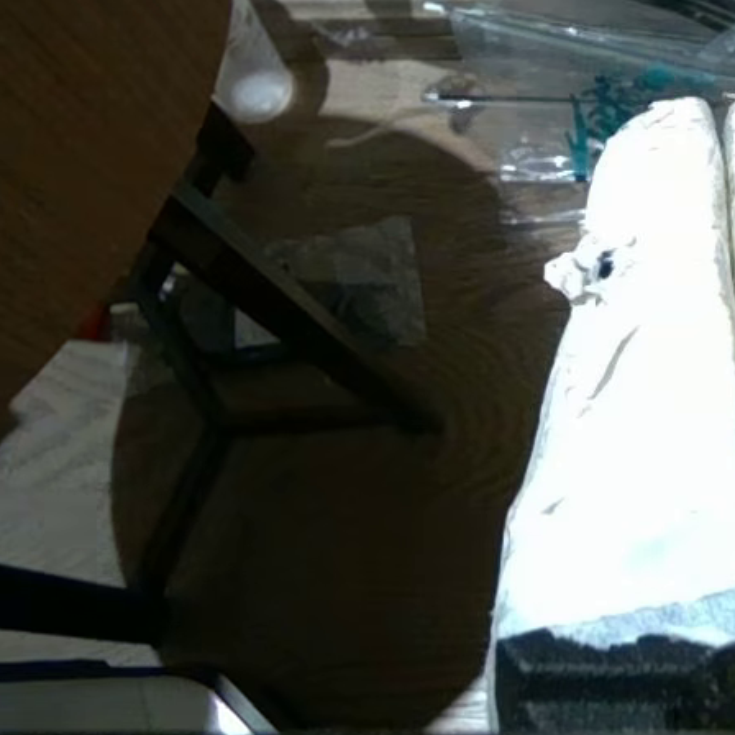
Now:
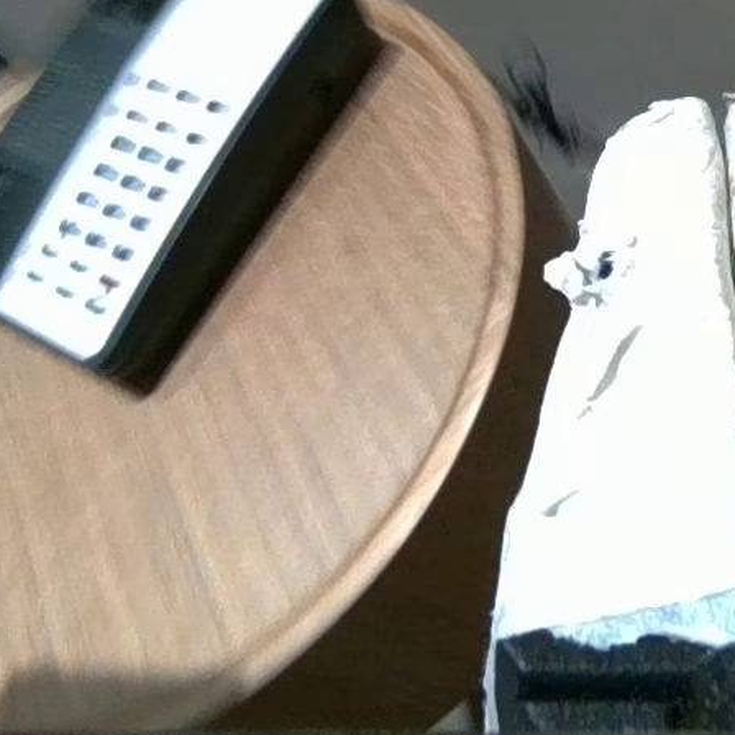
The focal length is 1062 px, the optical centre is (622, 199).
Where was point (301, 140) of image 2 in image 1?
out of view
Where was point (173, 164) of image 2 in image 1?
out of view
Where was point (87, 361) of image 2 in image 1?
out of view
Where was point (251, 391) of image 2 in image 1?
out of view
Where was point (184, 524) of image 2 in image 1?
out of view
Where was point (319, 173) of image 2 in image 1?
out of view
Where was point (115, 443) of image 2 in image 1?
out of view
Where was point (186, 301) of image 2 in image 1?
out of view
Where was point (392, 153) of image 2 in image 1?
out of view
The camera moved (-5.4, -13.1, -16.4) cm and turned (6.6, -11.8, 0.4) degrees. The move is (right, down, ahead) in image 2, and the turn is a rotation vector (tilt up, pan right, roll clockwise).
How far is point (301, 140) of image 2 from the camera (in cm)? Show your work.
In image 1: out of view, so can't triangulate
Depth ≈ 50.6 cm
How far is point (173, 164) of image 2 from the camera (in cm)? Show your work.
In image 1: out of view, so can't triangulate
Depth ≈ 47.9 cm
